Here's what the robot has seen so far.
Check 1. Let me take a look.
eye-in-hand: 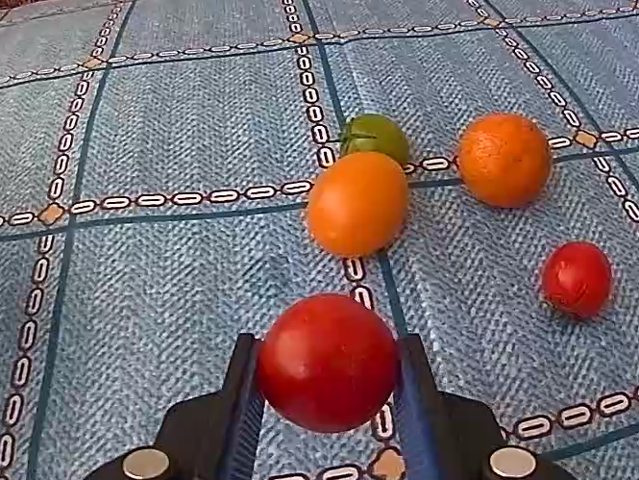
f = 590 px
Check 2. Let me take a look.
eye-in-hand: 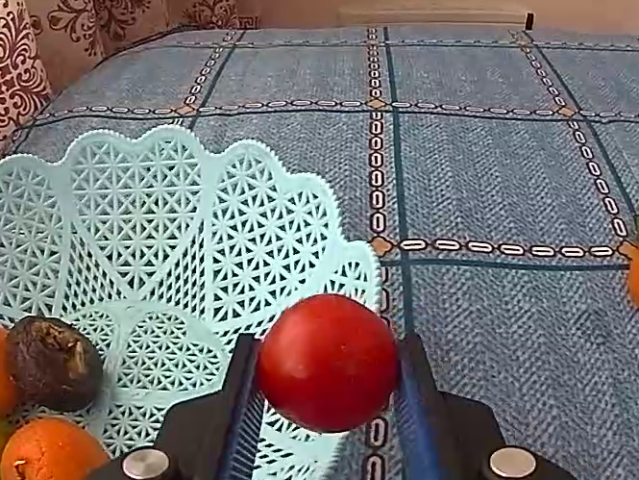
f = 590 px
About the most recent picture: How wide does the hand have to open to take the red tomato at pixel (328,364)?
Approximately 1.1 inches.

